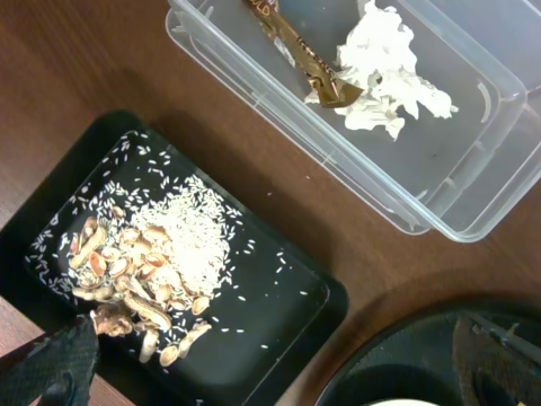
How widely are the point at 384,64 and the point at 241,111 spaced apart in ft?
0.456

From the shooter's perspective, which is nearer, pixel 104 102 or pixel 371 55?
pixel 371 55

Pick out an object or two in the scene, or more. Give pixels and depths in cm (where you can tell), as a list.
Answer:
- brown-gold wrapper [304,62]: 32.2 cm
- black tray bin [267,327]: 34.8 cm
- clear tub [503,214]

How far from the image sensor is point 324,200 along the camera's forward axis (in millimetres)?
356

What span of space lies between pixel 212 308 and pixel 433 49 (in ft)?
1.093

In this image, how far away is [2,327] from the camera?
34.2cm

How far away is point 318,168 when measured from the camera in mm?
356

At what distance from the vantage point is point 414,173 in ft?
1.163

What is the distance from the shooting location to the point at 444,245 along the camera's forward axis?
1.173ft

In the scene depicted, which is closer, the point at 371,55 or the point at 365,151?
the point at 371,55

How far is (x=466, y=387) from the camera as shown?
8.8 cm

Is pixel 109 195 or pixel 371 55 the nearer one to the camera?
pixel 371 55

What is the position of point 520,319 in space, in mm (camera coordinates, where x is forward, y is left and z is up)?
(349, -244, -114)

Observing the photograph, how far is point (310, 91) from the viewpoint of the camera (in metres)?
0.355

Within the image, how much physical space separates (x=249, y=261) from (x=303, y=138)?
0.423 ft

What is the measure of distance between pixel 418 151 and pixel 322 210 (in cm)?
11.0

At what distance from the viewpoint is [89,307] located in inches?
13.45

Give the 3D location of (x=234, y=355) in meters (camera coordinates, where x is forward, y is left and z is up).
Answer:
(0.346, 0.034, -0.145)
